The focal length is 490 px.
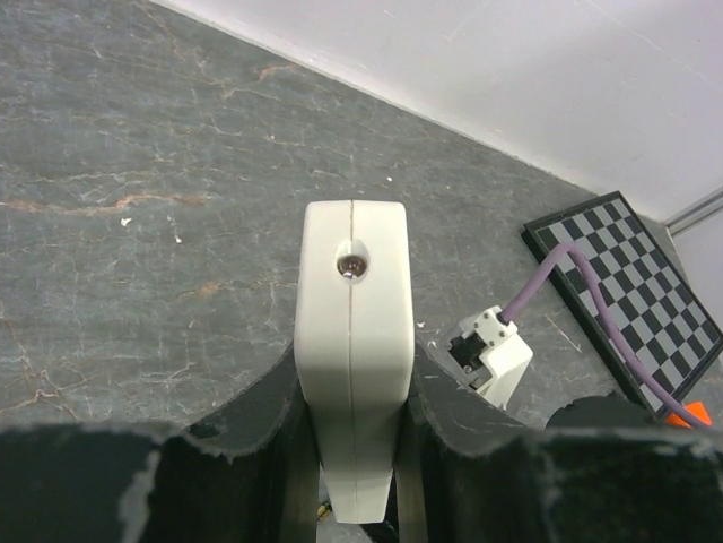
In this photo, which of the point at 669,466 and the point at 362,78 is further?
the point at 362,78

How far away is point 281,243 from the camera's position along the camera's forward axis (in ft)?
1.669

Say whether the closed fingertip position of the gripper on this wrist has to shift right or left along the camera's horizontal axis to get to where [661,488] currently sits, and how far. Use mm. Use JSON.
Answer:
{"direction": "right", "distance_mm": 20}

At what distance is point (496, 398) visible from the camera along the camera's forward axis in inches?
12.03

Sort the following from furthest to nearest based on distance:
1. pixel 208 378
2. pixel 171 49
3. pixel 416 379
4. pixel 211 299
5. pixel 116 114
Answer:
pixel 171 49, pixel 116 114, pixel 211 299, pixel 208 378, pixel 416 379

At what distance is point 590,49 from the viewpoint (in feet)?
2.210

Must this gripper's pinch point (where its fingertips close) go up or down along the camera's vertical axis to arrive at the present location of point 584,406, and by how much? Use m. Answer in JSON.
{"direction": "down", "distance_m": 0.049}

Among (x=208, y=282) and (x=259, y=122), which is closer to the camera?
(x=208, y=282)

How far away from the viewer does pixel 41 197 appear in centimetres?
41.7

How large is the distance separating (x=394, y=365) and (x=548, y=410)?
550 millimetres

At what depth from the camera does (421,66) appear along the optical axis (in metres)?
0.697

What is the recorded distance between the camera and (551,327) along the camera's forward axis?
2.112 ft

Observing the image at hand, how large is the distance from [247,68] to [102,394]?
16.84 inches

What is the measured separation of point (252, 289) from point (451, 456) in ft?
1.396

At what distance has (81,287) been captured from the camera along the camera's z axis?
398mm

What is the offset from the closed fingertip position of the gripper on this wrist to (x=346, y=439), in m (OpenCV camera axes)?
(-0.003, 0.019, -0.039)

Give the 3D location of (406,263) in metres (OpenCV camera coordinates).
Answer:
(0.008, -0.002, 0.090)

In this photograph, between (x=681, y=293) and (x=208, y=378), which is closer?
(x=208, y=378)

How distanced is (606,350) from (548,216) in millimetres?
209

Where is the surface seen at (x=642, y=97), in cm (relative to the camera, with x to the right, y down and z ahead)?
(43.0, -26.6, 74.0)

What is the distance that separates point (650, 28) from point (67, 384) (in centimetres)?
78.6

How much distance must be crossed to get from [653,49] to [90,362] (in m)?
0.781

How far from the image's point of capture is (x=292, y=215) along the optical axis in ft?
1.747

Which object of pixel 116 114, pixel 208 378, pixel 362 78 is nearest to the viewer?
pixel 208 378

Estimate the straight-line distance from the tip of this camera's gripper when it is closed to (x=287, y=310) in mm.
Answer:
333

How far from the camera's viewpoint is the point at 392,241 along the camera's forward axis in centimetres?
9.0

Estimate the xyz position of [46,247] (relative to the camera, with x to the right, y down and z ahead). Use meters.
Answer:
(-0.259, -0.020, 0.400)
